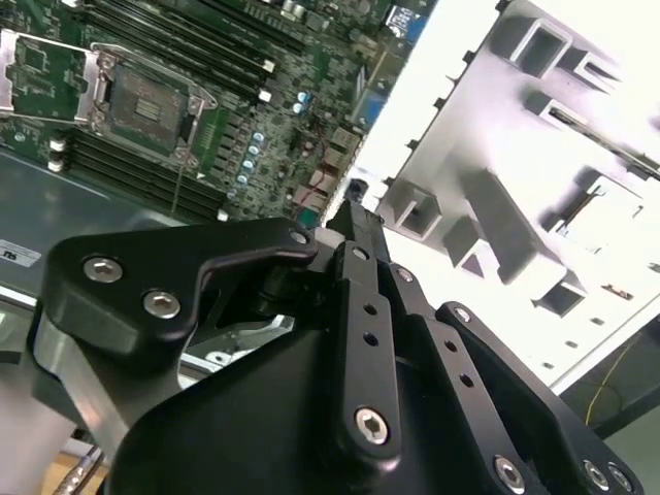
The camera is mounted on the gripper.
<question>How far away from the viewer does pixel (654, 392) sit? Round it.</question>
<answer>166 cm</answer>
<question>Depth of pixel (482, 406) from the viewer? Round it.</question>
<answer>8 cm</answer>
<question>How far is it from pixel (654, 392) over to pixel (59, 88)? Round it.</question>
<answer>218 cm</answer>
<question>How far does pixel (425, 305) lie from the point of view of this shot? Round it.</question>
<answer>11 cm</answer>
